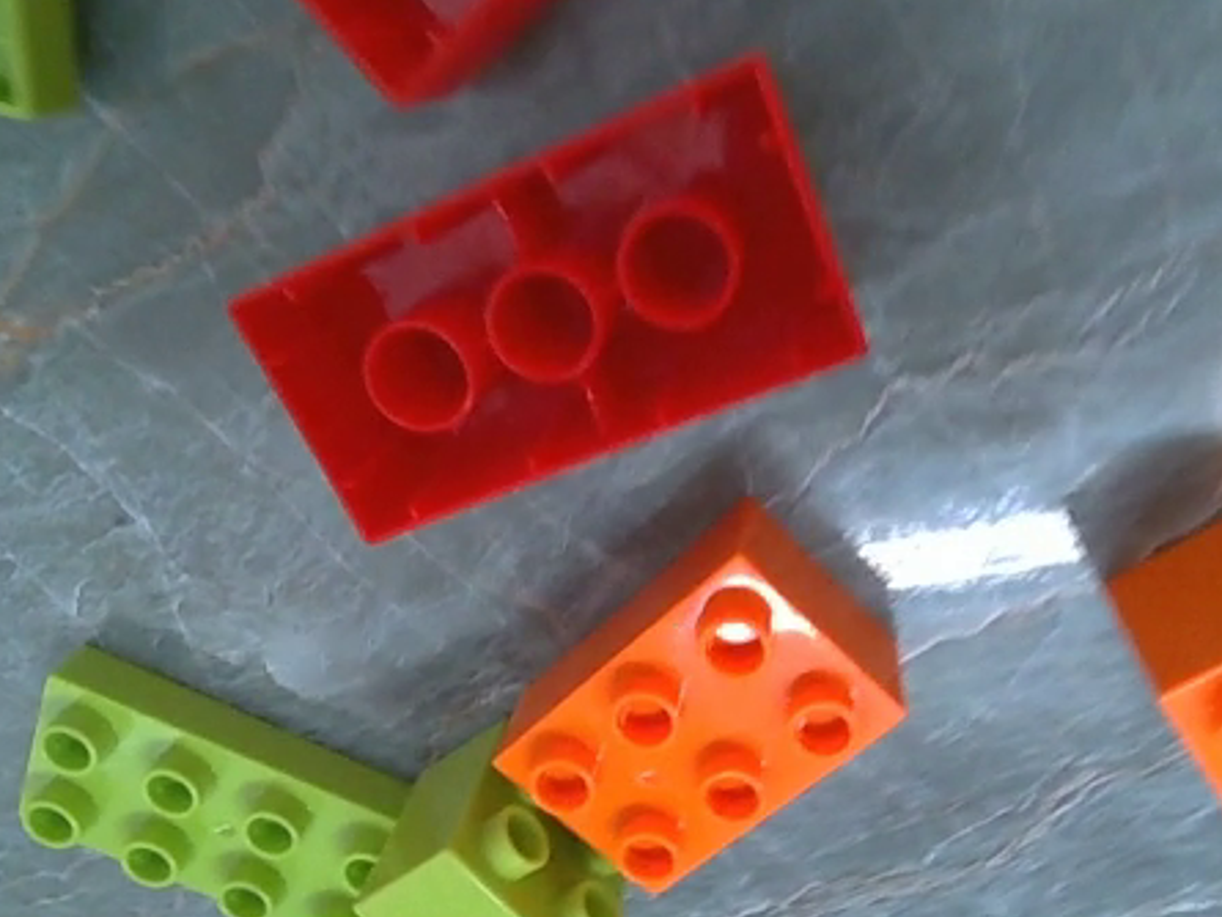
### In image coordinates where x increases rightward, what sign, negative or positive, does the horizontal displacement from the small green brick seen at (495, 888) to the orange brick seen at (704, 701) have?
positive

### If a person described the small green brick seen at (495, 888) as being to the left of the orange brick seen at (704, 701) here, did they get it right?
yes

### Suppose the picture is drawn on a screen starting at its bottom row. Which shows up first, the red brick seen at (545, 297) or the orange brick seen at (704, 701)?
the orange brick

